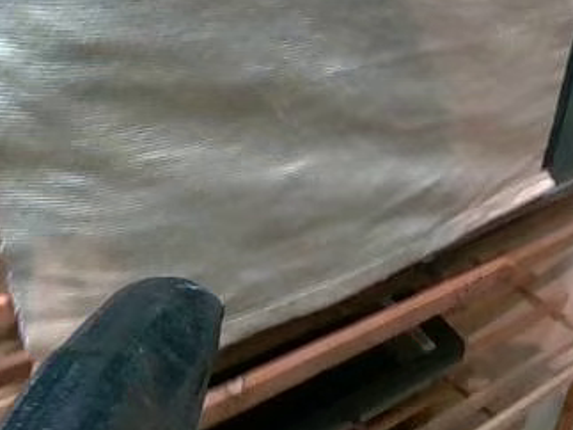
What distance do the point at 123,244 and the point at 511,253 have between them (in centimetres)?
26.5

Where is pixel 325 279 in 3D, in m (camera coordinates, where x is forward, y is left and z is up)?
(0.336, -0.019, -0.031)

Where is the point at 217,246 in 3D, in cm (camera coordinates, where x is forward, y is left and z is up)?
(28.9, 2.7, -1.3)

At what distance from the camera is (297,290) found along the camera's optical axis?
1.074ft

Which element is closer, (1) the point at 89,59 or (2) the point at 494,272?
(1) the point at 89,59

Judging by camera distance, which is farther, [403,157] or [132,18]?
[403,157]

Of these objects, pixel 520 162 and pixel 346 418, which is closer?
pixel 520 162

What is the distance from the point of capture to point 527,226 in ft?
1.513

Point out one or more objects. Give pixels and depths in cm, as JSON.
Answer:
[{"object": "wooden rack", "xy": [400, 423], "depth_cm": 57.7}]

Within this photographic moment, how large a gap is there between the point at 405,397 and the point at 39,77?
429mm

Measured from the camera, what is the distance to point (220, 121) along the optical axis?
267 millimetres

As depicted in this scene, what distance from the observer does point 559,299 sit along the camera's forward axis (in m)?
0.681

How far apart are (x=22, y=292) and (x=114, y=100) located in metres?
0.077

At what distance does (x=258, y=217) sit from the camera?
29.5cm

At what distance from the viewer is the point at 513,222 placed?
18.07 inches

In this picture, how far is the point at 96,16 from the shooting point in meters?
0.231

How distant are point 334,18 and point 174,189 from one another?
0.293 feet

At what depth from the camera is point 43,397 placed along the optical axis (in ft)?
0.225
